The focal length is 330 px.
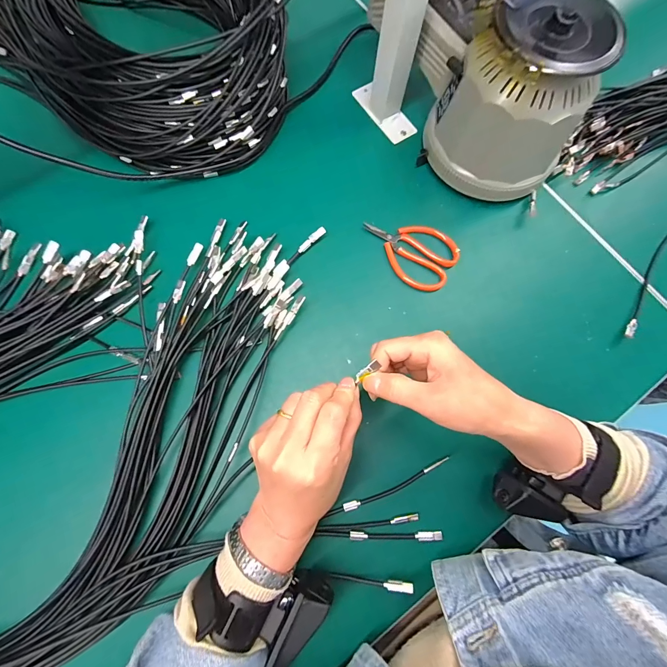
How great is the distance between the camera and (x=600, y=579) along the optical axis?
0.687ft

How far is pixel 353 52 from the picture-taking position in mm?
458

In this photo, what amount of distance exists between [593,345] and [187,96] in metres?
0.52

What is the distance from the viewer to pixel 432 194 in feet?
1.34

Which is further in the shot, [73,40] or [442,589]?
[73,40]

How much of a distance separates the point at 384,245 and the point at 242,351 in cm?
20.3

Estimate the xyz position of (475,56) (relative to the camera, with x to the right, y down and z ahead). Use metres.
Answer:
(0.138, -0.269, 0.324)

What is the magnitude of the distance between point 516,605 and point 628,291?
358 millimetres

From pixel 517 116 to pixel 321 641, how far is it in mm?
528

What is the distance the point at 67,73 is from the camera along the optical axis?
35.4 cm

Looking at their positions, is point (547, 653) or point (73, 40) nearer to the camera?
point (547, 653)

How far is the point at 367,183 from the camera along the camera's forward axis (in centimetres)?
41.2

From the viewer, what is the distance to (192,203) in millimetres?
399

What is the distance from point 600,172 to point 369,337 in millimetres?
379

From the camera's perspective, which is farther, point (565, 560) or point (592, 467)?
point (592, 467)

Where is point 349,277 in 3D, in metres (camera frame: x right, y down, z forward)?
(0.019, -0.065, 0.386)

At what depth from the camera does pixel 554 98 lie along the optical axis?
12.13 inches

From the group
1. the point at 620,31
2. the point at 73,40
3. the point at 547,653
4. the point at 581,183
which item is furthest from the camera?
the point at 581,183

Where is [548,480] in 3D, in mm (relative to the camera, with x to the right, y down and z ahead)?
(183, 125, 284)

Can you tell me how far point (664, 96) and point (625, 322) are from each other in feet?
1.04

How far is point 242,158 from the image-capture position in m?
0.41

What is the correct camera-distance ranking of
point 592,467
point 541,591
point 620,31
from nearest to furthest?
point 541,591 → point 592,467 → point 620,31

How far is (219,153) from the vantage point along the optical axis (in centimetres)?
40.1
